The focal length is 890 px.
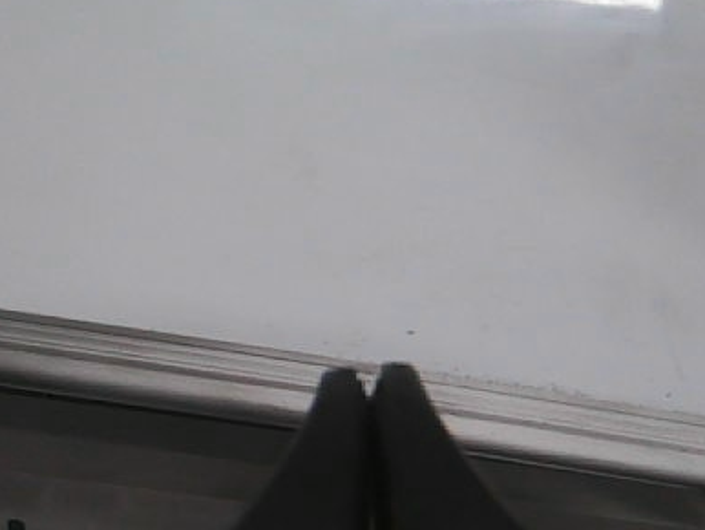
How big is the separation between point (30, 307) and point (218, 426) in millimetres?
68

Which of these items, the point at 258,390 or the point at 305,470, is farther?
the point at 258,390

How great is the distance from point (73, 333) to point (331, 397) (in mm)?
182

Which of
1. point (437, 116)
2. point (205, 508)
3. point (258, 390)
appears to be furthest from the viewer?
point (205, 508)

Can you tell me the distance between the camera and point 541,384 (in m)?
0.270

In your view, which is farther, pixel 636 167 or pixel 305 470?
pixel 636 167

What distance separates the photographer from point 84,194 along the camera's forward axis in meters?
0.276

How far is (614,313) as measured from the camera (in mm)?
274

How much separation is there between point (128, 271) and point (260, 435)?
67mm

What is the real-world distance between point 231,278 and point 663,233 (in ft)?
0.444

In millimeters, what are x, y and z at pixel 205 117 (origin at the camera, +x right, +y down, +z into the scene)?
(-47, -47, 281)

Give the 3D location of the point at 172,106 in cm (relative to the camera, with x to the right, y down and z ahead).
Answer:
(-5.7, -5.0, 28.2)

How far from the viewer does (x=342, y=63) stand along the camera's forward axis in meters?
0.286

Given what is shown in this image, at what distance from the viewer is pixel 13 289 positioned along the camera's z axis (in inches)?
10.65

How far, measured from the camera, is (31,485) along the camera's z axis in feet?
1.108

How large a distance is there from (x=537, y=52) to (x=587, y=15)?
0.022 m

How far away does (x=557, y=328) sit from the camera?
0.273 meters

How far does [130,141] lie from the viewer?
0.279 metres

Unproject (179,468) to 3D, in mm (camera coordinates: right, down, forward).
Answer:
(-59, 69, 315)

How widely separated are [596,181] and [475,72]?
52mm

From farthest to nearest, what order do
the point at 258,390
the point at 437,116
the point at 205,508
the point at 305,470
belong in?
the point at 205,508
the point at 437,116
the point at 258,390
the point at 305,470

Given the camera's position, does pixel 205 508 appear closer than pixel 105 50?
No

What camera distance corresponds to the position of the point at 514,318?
0.274 metres
